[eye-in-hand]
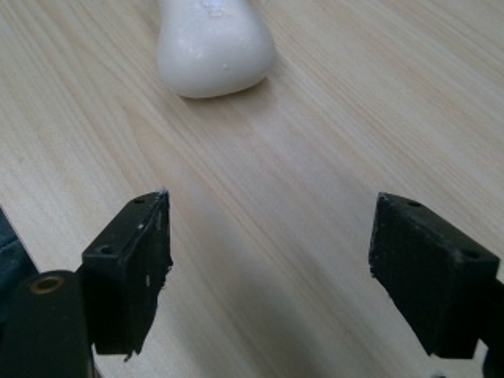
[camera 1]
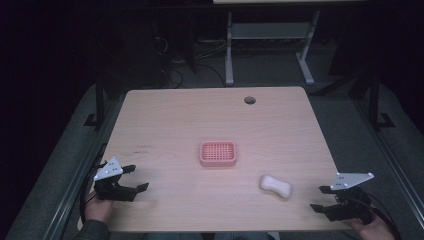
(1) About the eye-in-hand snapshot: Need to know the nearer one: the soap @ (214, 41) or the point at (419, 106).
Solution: the soap @ (214, 41)
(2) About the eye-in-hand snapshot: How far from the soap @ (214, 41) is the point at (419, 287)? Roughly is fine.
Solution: 4 in
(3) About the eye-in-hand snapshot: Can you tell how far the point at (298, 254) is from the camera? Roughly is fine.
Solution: 5 in
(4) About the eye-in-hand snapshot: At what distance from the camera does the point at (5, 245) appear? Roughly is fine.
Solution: 9 in
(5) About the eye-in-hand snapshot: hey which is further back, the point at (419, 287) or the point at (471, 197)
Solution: the point at (471, 197)
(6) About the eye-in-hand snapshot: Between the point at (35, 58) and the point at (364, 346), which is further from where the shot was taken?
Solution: the point at (35, 58)
